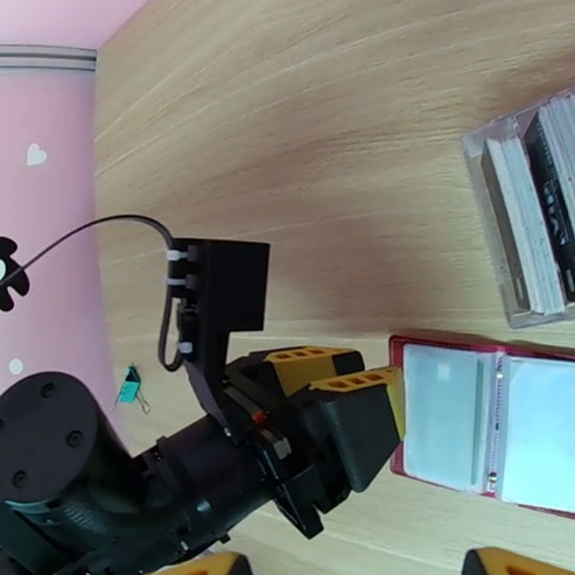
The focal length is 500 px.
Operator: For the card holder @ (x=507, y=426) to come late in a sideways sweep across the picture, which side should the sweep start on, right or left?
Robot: left
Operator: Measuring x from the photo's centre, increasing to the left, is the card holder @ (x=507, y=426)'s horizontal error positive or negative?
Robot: negative
